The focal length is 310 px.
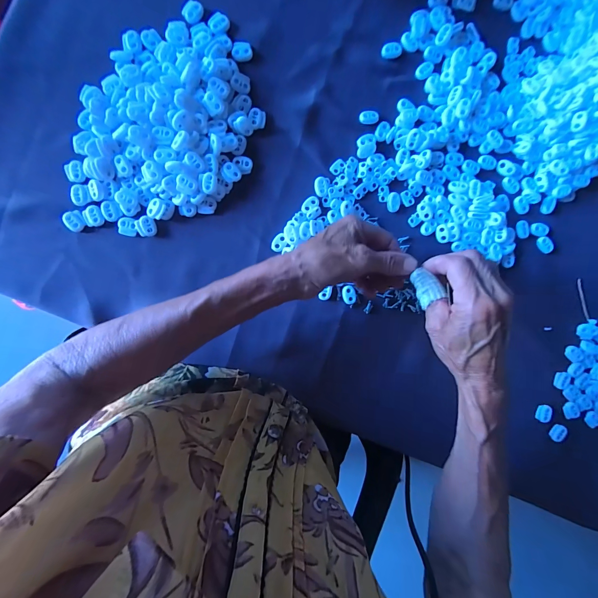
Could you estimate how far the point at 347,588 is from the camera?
0.21 meters

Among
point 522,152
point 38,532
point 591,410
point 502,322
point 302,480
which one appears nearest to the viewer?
point 38,532

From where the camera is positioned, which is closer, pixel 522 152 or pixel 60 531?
pixel 60 531

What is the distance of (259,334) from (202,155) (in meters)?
0.20

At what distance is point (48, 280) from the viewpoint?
0.33 meters

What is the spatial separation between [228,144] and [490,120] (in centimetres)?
30.2

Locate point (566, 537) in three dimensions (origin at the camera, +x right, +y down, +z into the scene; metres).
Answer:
(1.237, 1.104, 1.416)

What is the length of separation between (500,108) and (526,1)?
4.86 inches

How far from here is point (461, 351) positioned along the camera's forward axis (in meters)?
0.25

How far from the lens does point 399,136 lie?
35.4cm

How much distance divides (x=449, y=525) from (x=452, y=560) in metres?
0.03

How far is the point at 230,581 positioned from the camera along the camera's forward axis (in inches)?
7.00

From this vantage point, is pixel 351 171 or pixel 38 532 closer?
pixel 38 532

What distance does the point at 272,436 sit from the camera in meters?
0.29

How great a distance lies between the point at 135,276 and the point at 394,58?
0.38 m

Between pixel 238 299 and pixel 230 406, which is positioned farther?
pixel 230 406

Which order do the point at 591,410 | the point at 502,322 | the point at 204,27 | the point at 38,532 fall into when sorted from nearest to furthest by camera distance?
the point at 38,532 < the point at 502,322 < the point at 204,27 < the point at 591,410

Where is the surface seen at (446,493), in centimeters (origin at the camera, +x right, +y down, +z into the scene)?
(14.2, 18.7, 29.5)

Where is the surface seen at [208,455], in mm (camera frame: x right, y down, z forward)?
(-73, 127, 248)

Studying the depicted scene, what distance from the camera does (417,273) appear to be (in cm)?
27.3

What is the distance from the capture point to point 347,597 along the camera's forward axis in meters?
0.20

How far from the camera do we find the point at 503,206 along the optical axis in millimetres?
370

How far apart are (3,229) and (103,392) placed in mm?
230
